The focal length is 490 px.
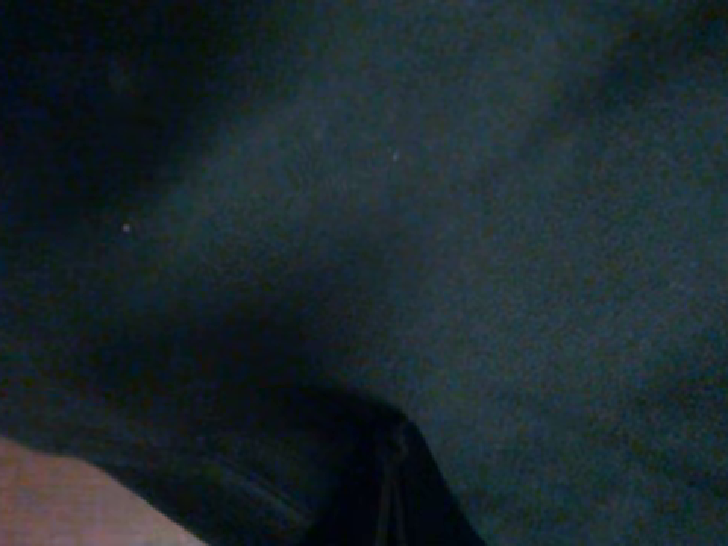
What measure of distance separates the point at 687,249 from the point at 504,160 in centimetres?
4.5

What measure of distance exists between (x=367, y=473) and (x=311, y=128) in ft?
0.214

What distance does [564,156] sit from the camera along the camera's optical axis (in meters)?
0.101

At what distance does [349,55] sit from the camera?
95mm

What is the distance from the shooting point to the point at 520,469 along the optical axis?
0.343 feet

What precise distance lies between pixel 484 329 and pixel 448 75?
52 mm

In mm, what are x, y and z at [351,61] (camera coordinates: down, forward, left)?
(-41, 96, 2)

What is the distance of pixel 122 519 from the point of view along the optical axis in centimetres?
10.2

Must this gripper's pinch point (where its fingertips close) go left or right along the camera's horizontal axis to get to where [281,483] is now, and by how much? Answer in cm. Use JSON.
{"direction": "left", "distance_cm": 2.2}

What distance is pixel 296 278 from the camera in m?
0.102

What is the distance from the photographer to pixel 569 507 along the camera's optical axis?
10.6cm

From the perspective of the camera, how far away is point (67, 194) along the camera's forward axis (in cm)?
10.0

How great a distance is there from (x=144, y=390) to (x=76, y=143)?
51 mm

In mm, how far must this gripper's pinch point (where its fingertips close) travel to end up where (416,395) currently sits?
13

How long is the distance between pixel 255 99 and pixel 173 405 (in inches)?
2.56

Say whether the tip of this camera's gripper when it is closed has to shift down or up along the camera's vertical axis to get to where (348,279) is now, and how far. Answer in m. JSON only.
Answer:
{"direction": "up", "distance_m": 0.032}

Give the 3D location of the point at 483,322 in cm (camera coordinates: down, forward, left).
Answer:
(1.0, 10.3, -2.5)

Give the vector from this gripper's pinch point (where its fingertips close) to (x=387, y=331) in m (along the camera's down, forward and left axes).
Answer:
(-0.022, 0.008, 0.000)

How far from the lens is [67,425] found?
10.5cm

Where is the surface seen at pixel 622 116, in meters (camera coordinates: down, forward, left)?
(-0.033, 0.100, -0.055)

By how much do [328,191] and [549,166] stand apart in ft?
0.152

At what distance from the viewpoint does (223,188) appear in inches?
3.98
